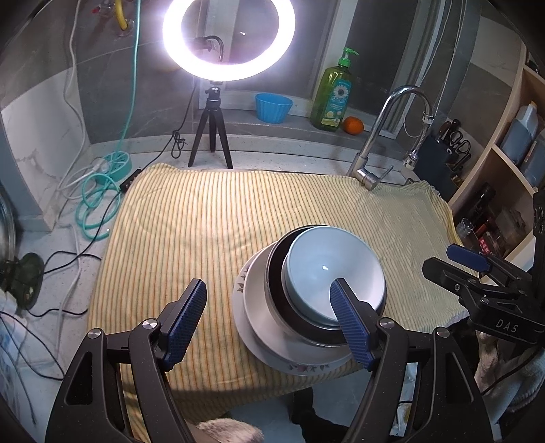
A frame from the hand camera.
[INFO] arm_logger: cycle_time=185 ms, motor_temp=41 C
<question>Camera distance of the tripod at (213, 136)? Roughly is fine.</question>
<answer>509 mm</answer>
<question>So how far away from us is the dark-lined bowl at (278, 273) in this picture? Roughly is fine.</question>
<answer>204 mm</answer>
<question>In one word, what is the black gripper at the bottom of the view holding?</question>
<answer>Nothing</answer>
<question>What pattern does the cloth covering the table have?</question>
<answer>Thin stripes</answer>
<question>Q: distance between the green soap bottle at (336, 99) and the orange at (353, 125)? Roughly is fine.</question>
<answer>130 mm</answer>
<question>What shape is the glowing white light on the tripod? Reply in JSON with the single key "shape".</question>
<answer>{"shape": "ring"}</answer>
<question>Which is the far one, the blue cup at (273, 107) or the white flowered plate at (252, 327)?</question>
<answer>the blue cup</answer>
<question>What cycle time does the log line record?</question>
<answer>The log line records a cycle time of 185 ms.</answer>
